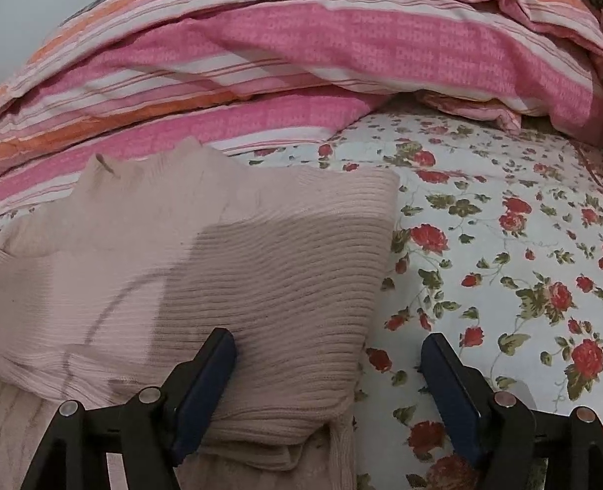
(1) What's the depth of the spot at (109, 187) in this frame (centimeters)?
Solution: The camera is 23.9 cm from the spot at (109, 187).
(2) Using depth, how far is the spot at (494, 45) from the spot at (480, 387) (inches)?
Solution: The distance is about 11.7 in.
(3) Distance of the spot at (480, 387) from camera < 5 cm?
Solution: No
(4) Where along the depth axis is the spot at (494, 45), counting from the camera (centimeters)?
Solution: Close to 20.2 cm.
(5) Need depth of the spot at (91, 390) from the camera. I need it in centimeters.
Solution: Somewhere near 9.8 cm.
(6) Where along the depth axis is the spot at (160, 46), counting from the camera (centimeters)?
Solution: Approximately 24.6 cm.
